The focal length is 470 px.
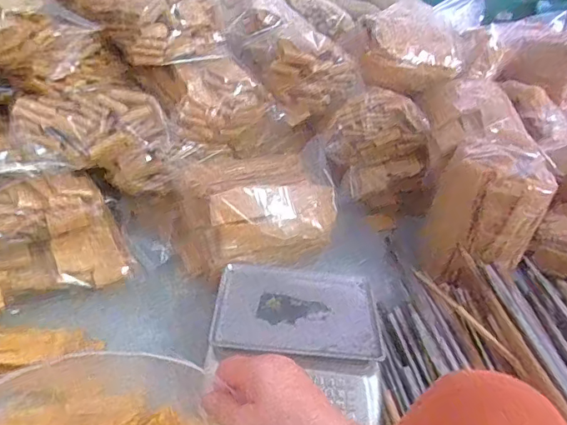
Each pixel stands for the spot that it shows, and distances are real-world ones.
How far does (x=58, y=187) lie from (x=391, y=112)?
36.90 inches

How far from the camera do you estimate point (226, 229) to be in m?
1.106

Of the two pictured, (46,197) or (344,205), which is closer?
(46,197)

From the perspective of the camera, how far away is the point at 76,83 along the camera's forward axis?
45.00 inches

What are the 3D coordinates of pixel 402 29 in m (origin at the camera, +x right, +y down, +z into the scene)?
(0.367, -0.565, 1.445)

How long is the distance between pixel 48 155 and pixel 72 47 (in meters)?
0.283

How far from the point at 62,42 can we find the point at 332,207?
0.789 meters

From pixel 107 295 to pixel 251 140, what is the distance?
0.612 m

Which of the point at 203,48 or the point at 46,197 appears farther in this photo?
the point at 203,48

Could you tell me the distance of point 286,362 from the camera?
1.150 ft

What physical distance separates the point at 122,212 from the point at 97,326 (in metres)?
0.363

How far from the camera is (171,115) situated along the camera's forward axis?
1.189 metres

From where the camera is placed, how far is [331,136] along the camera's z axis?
4.810ft

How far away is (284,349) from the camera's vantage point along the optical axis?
0.913m

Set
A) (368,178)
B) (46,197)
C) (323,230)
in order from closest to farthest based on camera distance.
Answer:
(46,197) → (323,230) → (368,178)

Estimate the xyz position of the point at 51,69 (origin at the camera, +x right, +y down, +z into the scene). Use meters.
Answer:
(-0.544, -0.335, 1.095)

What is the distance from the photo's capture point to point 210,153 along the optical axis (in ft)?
4.415

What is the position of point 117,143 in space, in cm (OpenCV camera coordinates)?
(-40.2, -16.6, 112.9)

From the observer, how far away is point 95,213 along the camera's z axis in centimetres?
108.9

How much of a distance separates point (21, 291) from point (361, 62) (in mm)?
1161

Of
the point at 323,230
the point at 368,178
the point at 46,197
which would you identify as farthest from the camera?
the point at 368,178

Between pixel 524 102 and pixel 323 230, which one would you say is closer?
pixel 323 230

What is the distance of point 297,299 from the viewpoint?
1023 millimetres
